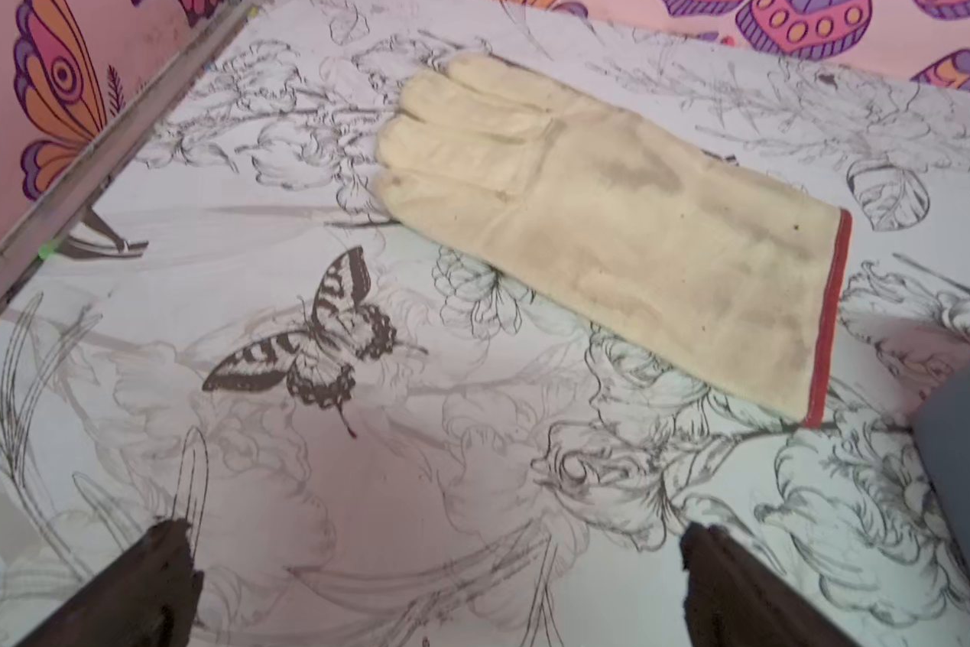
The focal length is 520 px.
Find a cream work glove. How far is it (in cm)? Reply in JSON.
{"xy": [698, 256], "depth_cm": 25.3}
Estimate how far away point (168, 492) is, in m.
0.186
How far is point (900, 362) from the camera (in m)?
0.239
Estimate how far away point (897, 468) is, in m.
0.209
